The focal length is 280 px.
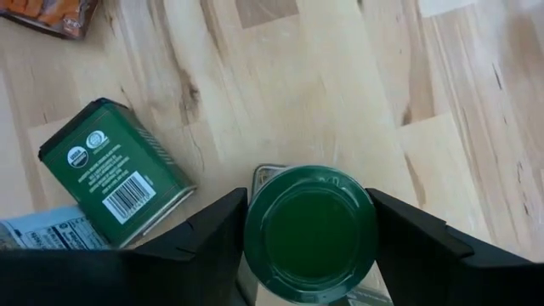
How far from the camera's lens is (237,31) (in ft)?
0.669

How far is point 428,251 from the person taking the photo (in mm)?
65

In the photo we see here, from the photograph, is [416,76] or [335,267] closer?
[335,267]

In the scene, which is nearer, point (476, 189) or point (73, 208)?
point (73, 208)

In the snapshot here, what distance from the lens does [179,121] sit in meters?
0.202

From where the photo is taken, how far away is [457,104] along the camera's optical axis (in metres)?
0.202

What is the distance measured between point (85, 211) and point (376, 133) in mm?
202

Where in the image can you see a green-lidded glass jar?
(310, 234)

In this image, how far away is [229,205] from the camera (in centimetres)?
8.7

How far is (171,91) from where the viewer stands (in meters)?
0.203

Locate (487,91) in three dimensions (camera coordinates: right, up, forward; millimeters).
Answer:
(159, 48, 203)

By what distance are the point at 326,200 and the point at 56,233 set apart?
14.9 cm

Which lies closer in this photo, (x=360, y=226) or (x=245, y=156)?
(x=360, y=226)

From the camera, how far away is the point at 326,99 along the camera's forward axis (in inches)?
7.99

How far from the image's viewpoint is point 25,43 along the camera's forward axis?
20.3 centimetres

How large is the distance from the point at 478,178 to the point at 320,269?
7.08 inches

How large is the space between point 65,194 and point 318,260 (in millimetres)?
204

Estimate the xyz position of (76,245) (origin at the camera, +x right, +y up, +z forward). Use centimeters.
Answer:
(-11.0, -5.0, 15.1)
